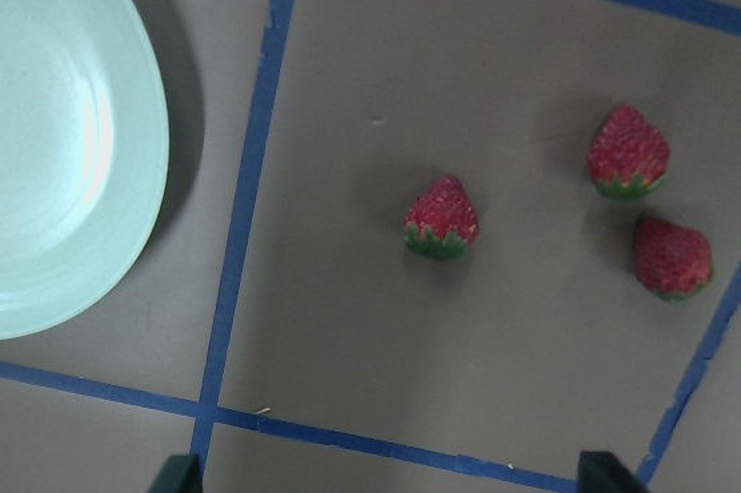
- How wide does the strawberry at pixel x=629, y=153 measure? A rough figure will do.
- roughly 32 mm
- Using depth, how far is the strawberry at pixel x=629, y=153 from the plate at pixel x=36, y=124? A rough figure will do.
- roughly 250 mm
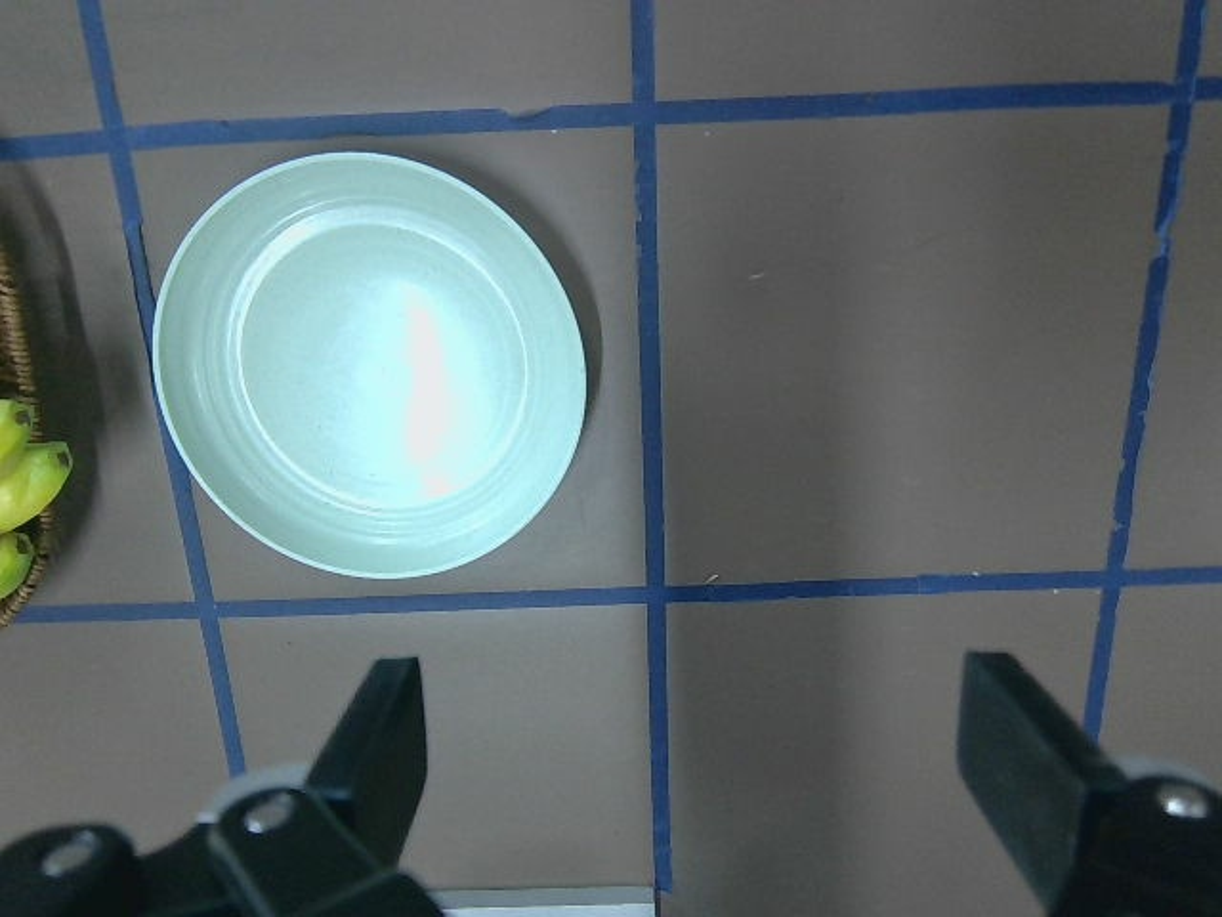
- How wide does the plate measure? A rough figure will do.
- roughly 199 mm
